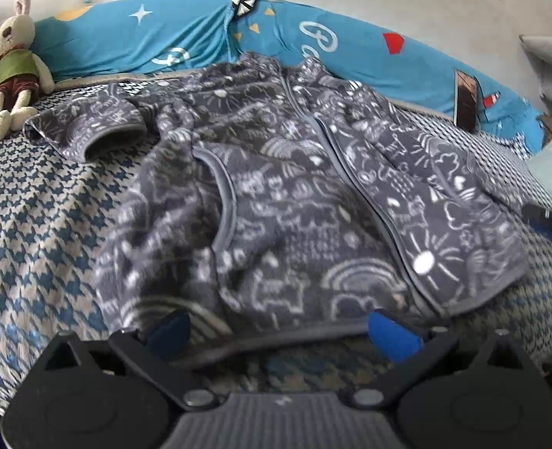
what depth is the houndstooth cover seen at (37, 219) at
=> 19.0 cm
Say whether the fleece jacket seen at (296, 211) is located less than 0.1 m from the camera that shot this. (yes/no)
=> no
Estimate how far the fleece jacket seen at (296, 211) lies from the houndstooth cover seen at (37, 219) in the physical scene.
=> 22.3 cm
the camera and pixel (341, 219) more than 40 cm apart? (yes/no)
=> no
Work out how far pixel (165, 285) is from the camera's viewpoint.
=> 14.4 cm
